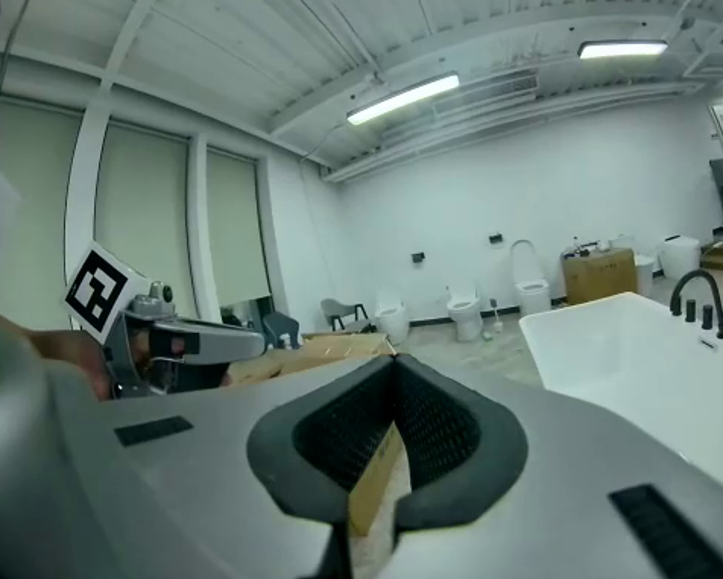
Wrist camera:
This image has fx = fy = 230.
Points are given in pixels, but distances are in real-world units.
Point x=277, y=139 lies at a distance from point x=488, y=96 of about 2.62 m.
Behind point x=301, y=116, at a greater camera distance, sits point x=277, y=139, by 0.39 m.
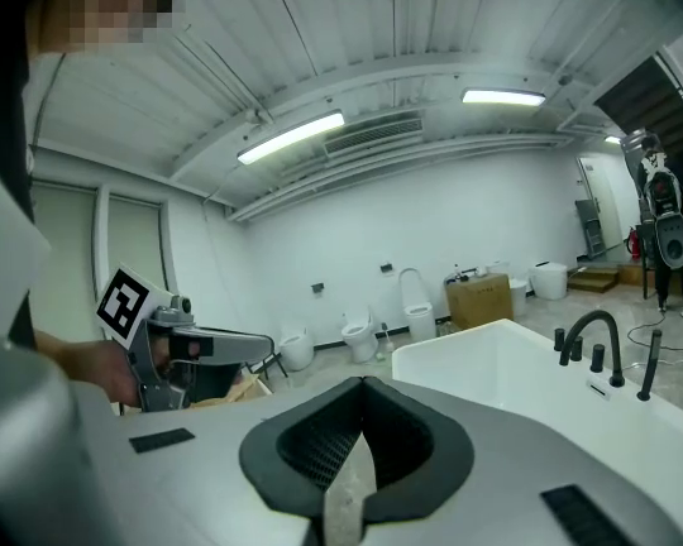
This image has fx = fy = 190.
Point x=251, y=239 lies at a distance from point x=271, y=264 of about 0.68 m.
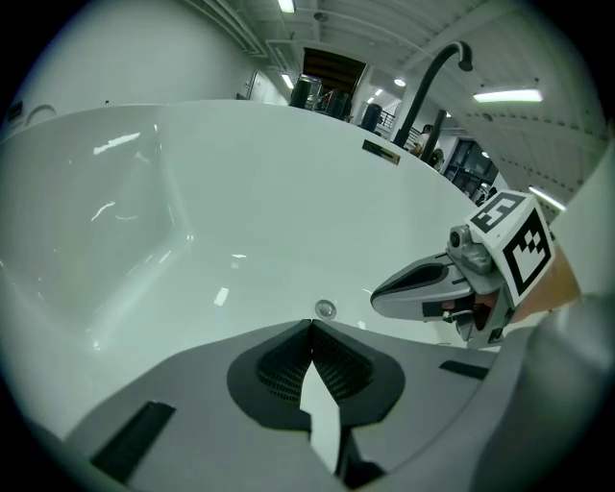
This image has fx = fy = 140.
Point x=280, y=194 lies at a distance from point x=180, y=197 of about 0.33 m.
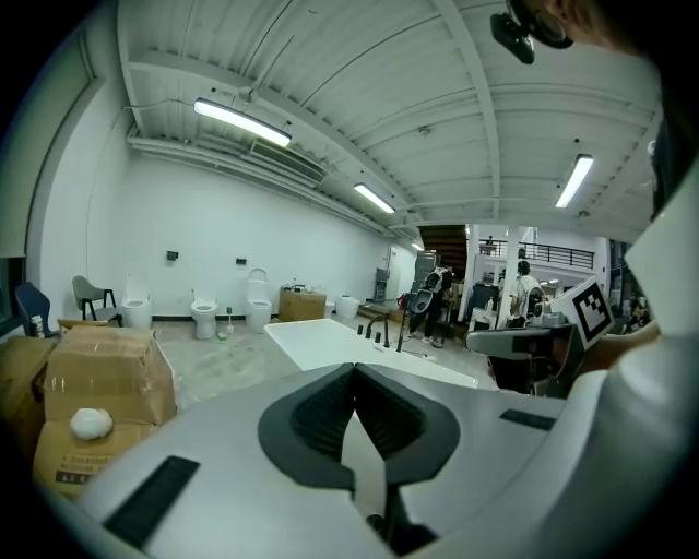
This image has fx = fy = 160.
Point x=433, y=349 lies at a distance from point x=323, y=264 of about 3.00 m.
